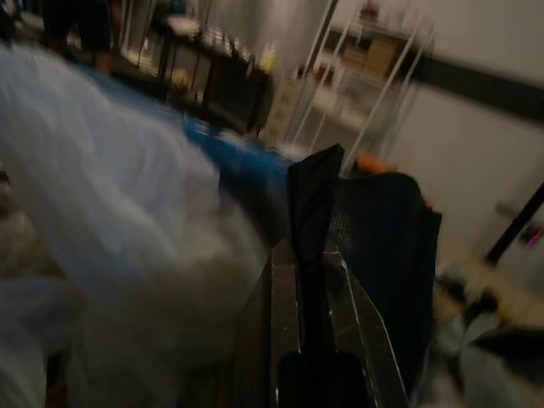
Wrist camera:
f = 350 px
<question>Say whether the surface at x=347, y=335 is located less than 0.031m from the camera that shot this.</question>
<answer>No</answer>
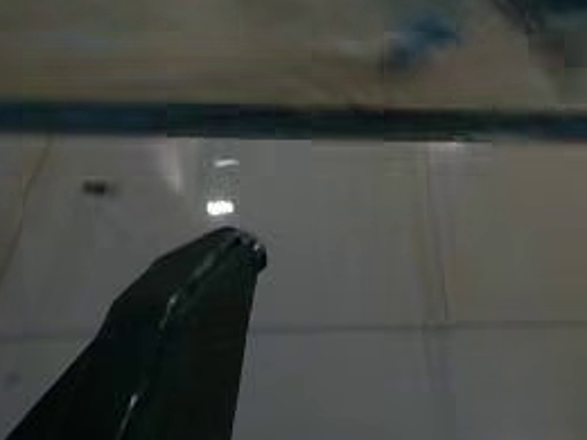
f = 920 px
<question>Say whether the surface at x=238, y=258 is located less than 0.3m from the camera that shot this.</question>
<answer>Yes</answer>
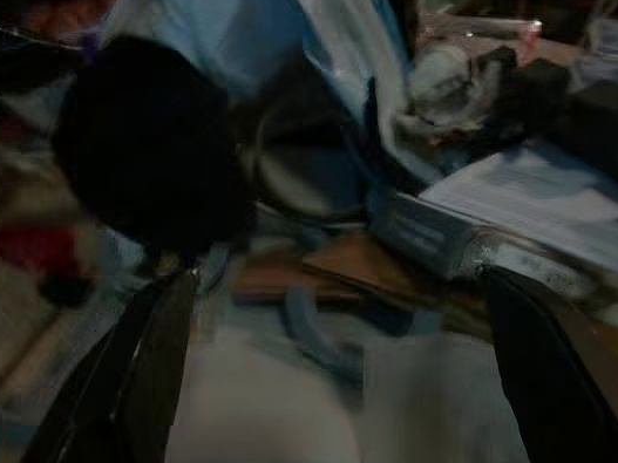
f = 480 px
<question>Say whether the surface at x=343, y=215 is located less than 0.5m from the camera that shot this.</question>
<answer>Yes</answer>
